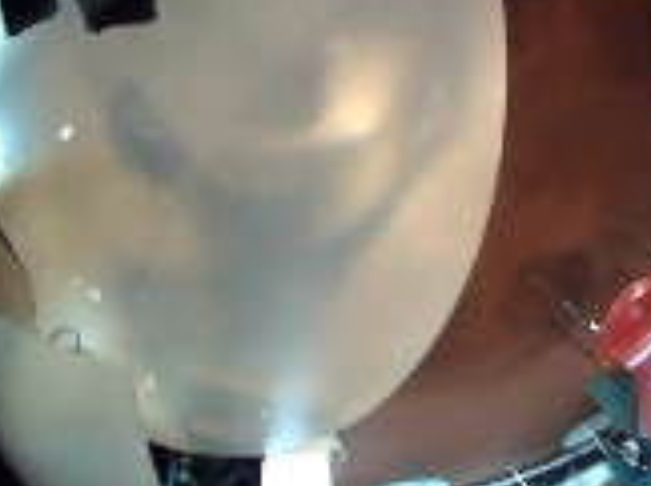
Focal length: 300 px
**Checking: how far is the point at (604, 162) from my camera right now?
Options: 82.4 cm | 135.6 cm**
82.4 cm

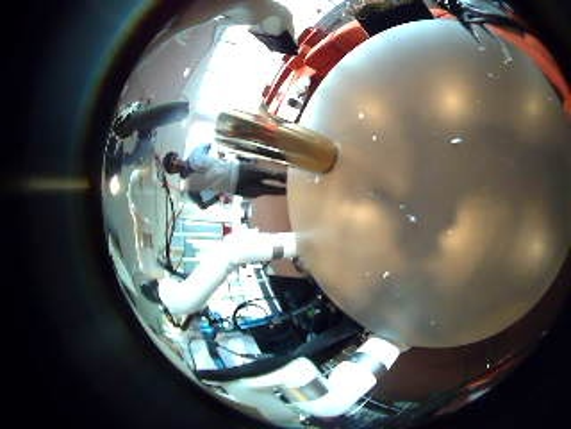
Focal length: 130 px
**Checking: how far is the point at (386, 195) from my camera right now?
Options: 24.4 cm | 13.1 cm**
24.4 cm

